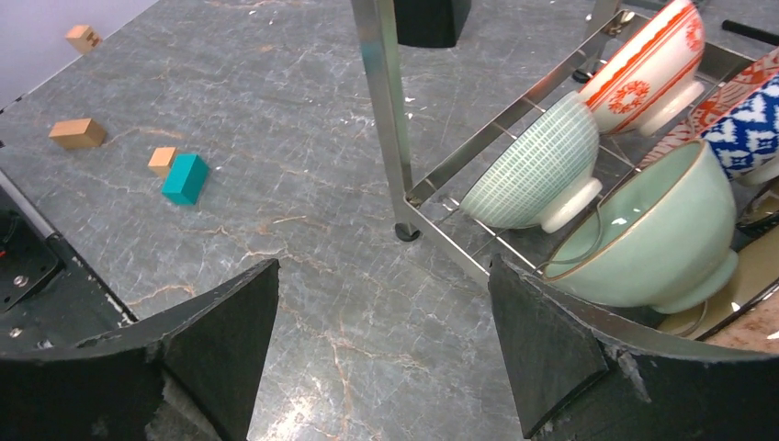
1. Please report the left/right offset of the pale green bowl @ <660, 264> from the gripper. Answer in a sentence.
The sideways correction needed to align the end effector with the pale green bowl @ <660, 264> is 5.5 in right.
2. What is the depth gap between the gripper fingertips and the pale green bowl @ <660, 264>, along the approach direction only? Answer in a sentence.
The remaining forward travel before the fingers are even with the pale green bowl @ <660, 264> is 1.1 in.
